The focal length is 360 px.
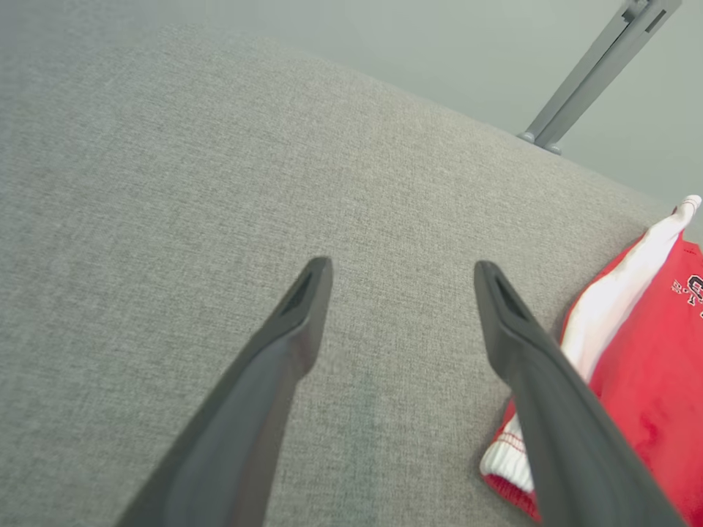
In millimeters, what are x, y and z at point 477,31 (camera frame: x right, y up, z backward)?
(187, 347, -499)

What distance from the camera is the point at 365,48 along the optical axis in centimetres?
54.2

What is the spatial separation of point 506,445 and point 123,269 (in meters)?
0.173

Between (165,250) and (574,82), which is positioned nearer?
(165,250)

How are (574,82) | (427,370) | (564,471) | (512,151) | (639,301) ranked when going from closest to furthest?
1. (564,471)
2. (427,370)
3. (639,301)
4. (512,151)
5. (574,82)

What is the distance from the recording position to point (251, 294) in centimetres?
16.2

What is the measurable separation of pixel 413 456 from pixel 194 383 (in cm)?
8.9

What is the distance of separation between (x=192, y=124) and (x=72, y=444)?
0.163m

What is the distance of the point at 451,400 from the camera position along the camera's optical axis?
15.9cm

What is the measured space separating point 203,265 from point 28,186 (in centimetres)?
8.4

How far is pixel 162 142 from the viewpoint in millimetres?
197

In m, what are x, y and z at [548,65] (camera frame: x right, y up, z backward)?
(0.311, 0.314, -0.519)

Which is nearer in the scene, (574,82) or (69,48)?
(69,48)

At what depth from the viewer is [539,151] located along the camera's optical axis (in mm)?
338

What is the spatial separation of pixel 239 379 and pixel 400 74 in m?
0.602

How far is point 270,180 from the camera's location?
0.656 feet

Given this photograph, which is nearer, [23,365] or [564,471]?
[564,471]

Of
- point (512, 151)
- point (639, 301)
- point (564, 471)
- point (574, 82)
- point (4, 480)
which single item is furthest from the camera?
point (574, 82)

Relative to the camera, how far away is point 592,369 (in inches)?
7.19

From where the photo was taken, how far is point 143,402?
0.132 metres

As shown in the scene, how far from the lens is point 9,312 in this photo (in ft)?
0.446

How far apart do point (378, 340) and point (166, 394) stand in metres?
0.085

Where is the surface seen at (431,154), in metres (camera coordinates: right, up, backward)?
(0.059, 0.081, -0.258)
